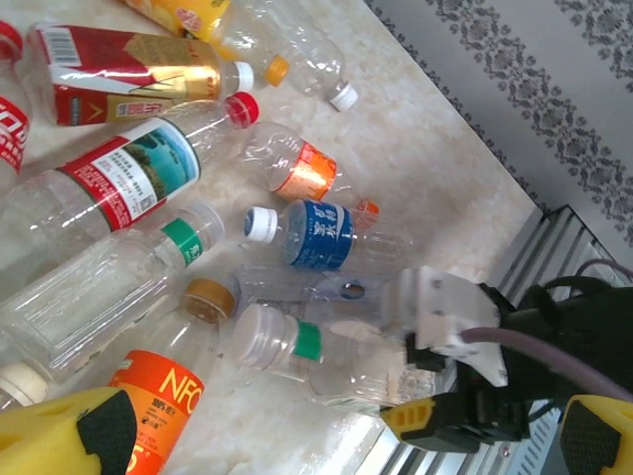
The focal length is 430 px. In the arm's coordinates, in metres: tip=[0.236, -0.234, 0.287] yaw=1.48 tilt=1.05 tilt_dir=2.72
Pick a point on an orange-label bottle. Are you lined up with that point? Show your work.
Orange-label bottle: at (154, 422)
Where the gripper would land, going straight down: (168, 463)
Error right in the picture ≈ -0.014 m
Error up in the picture ≈ 0.022 m
Picture right, in the arm's axes = (cos(yaw), sin(yaw)) = (cos(1.48), sin(1.48)) = (0.091, 0.996)
Picture up, in the arm's axes = (-sin(yaw), cos(yaw)) = (-0.996, 0.091)
Move = error right × picture right + error up × picture up = -0.014 × (0.091, 0.996) + 0.022 × (-0.996, 0.091) = (-0.023, -0.012) m
Target = tip + move = (0.236, -0.234) + (-0.023, -0.012) = (0.213, -0.246) m
Distance to move = √((-0.023)² + (-0.012)²) = 0.026 m
Lined up (within 0.02 m)? 0.026 ≥ 0.02, so no
